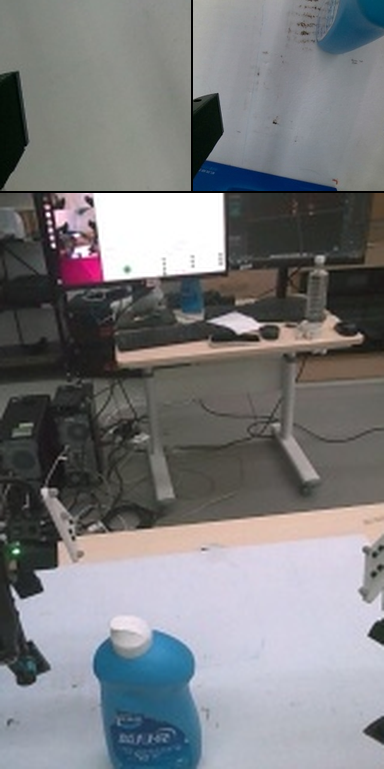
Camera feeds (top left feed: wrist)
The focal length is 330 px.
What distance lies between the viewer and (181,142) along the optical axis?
247mm

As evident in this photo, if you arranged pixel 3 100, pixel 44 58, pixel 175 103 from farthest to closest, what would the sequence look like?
pixel 44 58, pixel 175 103, pixel 3 100

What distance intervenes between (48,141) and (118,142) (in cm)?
5.5

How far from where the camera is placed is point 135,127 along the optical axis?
25.4 centimetres

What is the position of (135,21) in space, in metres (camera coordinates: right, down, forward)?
(0.032, -0.059, 0.256)

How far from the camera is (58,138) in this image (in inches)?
10.45

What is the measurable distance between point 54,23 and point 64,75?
0.044 meters

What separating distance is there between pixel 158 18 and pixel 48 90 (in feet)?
0.346

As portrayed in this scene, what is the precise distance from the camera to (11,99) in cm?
9.6

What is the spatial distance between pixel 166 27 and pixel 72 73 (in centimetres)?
8.4

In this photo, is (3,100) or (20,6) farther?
(20,6)

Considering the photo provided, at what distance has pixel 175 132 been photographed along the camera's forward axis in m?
0.248

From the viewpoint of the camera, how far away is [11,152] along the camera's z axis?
9.6 centimetres

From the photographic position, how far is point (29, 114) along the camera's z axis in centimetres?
27.1

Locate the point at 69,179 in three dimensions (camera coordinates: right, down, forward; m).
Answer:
(-0.019, 0.064, 0.263)

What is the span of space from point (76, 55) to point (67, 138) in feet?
0.213

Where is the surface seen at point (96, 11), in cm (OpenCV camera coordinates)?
(0.1, -6.9, 26.3)

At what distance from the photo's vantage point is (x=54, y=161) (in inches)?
10.45

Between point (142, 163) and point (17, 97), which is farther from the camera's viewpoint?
point (142, 163)

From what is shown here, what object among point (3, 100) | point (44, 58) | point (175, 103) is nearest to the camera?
point (3, 100)

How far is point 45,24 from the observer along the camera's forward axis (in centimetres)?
27.1

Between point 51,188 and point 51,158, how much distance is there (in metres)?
0.022

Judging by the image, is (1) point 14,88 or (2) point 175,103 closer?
(1) point 14,88
